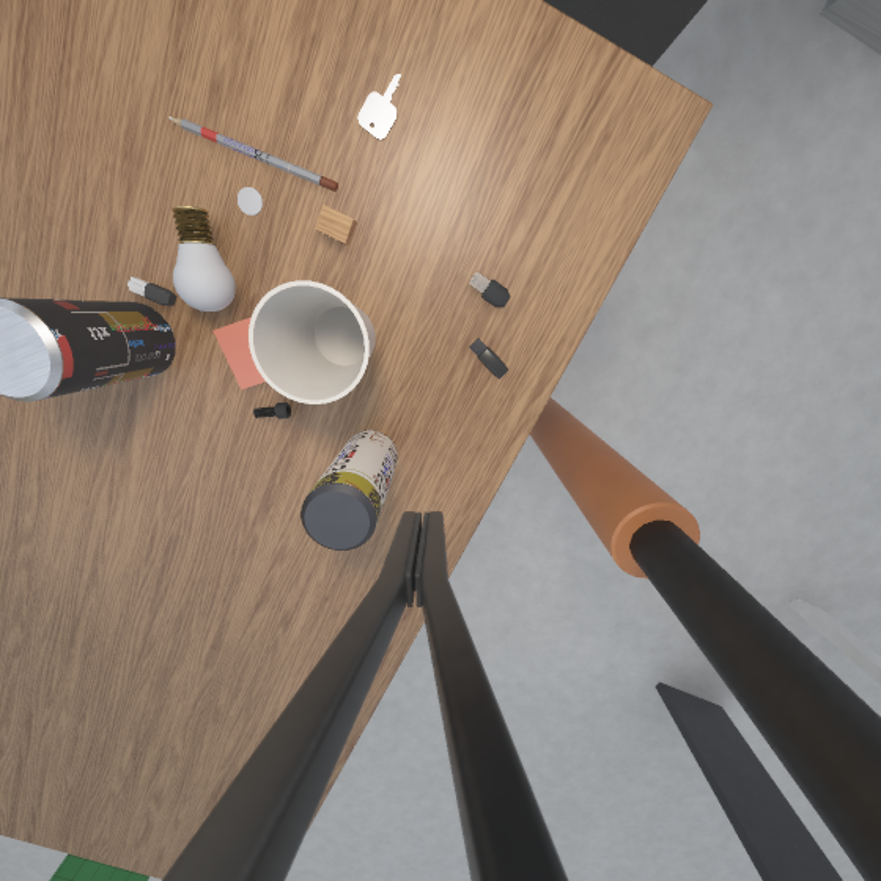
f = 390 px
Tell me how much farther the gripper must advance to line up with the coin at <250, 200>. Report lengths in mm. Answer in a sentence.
Measured along the approach axis, the fingertips are short of the coin at <250, 200> by 266 millimetres.

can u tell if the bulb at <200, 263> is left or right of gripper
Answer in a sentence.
From the hand's current position, the bulb at <200, 263> is to the left.

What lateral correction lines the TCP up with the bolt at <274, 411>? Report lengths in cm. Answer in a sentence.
Relative to the jaws, the side-to-side position of the bolt at <274, 411> is 16.1 centimetres left.

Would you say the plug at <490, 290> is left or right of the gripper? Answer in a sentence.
The plug at <490, 290> lies to the gripper's right.

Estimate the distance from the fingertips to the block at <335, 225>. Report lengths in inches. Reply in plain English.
Straight-line range from the fingertips to the block at <335, 225>: 11.7 inches.

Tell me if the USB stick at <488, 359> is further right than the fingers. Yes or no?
yes

